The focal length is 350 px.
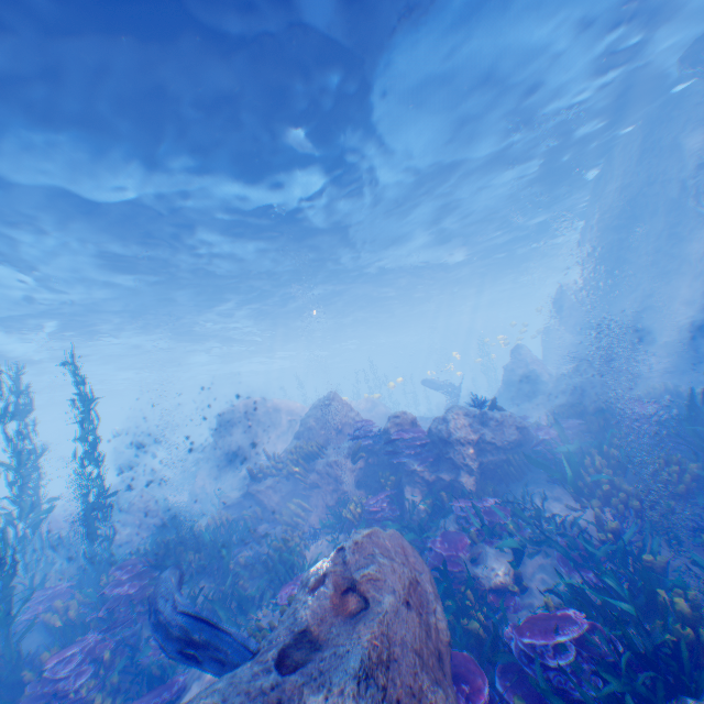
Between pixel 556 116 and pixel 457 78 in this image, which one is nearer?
pixel 457 78

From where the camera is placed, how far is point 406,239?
21.2 meters

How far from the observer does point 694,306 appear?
14367 mm

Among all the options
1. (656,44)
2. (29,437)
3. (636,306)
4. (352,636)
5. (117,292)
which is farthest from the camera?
(117,292)

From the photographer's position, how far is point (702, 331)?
14.4 m

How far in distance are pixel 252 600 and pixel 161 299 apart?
1883 cm

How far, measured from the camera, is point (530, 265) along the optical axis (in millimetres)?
34125

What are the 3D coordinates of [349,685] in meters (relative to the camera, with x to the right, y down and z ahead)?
(-0.03, 3.14, 3.31)

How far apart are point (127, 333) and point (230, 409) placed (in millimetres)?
11728

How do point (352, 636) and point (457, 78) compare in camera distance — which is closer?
point (352, 636)

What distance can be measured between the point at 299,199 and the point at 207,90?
5859 millimetres

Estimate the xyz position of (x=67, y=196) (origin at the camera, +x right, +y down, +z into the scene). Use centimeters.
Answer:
(-935, -512, 1158)

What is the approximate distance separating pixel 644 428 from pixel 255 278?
1984 centimetres

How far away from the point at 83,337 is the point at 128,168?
19.6m

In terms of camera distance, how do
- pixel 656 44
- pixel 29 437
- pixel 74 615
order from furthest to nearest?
pixel 29 437 > pixel 656 44 > pixel 74 615

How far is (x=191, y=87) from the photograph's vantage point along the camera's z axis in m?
8.88

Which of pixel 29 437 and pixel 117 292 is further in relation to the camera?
pixel 117 292

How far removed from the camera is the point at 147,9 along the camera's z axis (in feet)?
23.2

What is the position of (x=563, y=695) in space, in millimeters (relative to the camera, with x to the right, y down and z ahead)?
(2695, 4375, 4480)

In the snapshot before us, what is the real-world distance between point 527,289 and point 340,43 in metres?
44.2

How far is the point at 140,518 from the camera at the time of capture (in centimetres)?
1719

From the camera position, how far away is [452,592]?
22.5 feet

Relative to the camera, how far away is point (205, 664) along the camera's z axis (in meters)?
5.02
